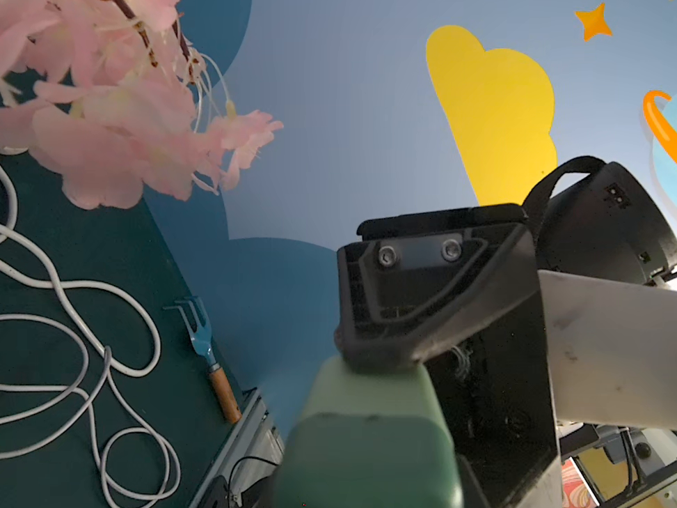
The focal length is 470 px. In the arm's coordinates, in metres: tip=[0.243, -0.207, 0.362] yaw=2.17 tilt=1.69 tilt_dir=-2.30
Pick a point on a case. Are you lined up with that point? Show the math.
Case: pixel (367, 472)
Going straight down, the gripper lands: left of the picture
Gap right in the picture ≈ -0.011 m, after correcting for the viewing angle (in raw pixels, the point is right of the landing spot)
Gap up in the picture ≈ -0.016 m
Picture right, in the arm's axes = (cos(yaw), sin(yaw)) = (cos(2.17), sin(2.17)) = (-0.564, 0.826)
Picture up, in the arm's axes = (-sin(yaw), cos(yaw)) = (-0.826, -0.564)
Move = gap right × picture right + gap up × picture up = -0.011 × (-0.564, 0.826) + (-0.016) × (-0.826, -0.564) = (0.019, 0.000) m
Target = tip + move = (0.243, -0.207) + (0.019, 0.000) = (0.262, -0.207) m
Length of the move = √(0.019² + 0.000²) = 0.019 m
Lined up (within 0.02 m)? 0.019 < 0.02, so yes
